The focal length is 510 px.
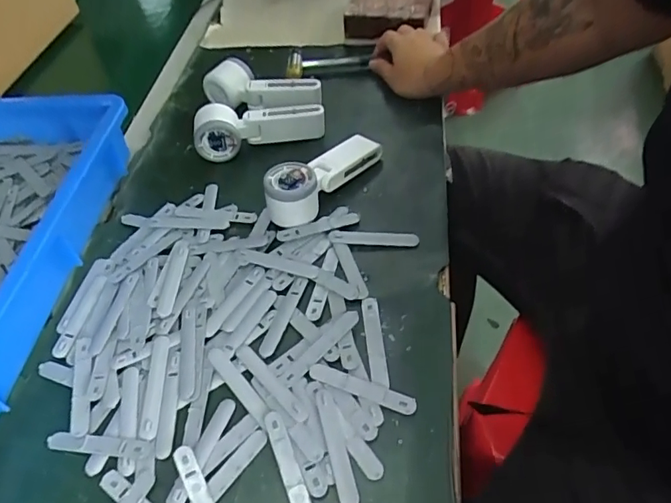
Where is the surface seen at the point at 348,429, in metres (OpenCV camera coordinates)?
(0.011, 0.146, 0.416)

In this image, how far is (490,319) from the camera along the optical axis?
4.306ft

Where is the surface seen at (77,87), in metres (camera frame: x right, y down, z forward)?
(-0.621, -0.396, 1.193)

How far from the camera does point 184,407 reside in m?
0.437

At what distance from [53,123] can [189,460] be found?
432 millimetres

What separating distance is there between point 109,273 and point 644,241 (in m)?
0.501

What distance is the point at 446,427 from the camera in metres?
0.417

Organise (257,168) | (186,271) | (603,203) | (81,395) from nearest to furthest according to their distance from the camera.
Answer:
(81,395)
(186,271)
(603,203)
(257,168)

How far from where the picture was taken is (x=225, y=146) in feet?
2.083

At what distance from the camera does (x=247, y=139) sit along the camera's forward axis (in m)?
0.639

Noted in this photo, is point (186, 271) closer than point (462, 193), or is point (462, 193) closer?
point (186, 271)

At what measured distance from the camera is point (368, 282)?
0.515m

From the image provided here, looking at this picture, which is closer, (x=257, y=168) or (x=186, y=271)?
(x=186, y=271)

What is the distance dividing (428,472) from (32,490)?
0.320m

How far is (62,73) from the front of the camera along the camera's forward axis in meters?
1.156

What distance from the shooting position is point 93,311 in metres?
0.497

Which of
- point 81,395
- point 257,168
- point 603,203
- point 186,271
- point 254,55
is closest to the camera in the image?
point 81,395

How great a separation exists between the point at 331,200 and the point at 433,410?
0.864ft

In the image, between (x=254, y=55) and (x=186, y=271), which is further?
(x=254, y=55)

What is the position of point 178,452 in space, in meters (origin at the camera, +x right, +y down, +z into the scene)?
(-0.127, 0.163, 0.404)

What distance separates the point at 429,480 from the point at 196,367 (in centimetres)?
21.9

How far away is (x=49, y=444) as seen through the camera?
1.392ft

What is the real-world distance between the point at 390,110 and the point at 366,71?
2.72 inches
